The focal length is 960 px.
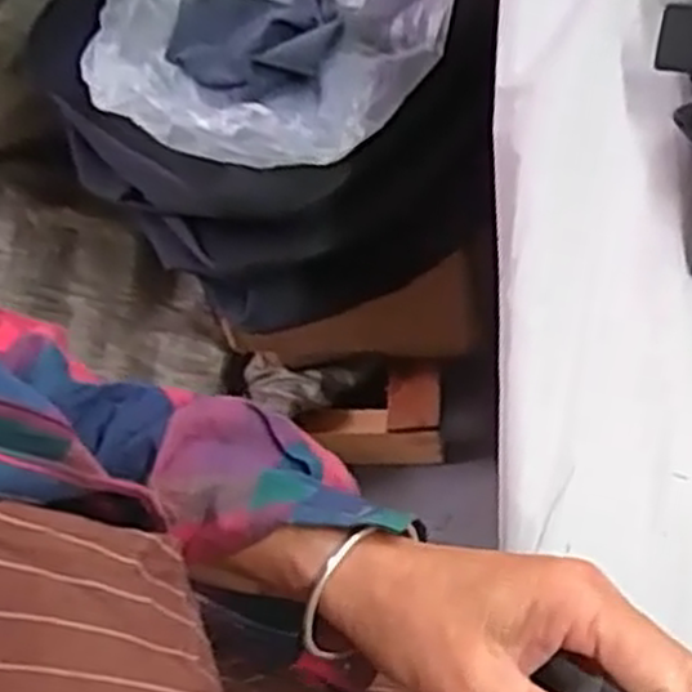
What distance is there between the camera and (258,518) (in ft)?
1.076

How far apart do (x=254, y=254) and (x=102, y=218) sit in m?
0.549

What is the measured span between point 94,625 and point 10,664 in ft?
0.075

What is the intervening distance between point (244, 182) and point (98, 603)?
2.462ft

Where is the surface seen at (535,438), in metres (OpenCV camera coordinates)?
(0.098, 0.048, 0.483)

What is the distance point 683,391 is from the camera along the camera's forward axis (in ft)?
1.575

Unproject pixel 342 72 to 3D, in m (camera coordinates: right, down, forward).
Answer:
(0.005, -0.263, 1.009)

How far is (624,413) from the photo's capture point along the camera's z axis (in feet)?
1.572

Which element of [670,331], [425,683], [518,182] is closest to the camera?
[425,683]

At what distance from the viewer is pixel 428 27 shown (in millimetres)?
999

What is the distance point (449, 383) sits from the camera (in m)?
1.230

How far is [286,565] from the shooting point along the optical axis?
0.325m

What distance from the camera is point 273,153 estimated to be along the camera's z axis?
886mm

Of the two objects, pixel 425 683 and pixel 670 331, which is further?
pixel 670 331

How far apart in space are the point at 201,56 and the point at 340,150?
203 mm

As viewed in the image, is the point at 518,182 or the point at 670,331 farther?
the point at 518,182

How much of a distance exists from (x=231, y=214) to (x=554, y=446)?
565 mm

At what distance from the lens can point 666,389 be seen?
19.02 inches

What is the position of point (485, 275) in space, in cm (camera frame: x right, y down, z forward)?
(17.4, -8.4, 117.8)

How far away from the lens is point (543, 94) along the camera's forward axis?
60.6 centimetres

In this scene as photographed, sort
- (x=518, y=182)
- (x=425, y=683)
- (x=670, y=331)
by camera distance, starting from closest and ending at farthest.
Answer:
(x=425, y=683), (x=670, y=331), (x=518, y=182)

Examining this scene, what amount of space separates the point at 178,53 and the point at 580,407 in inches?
27.01
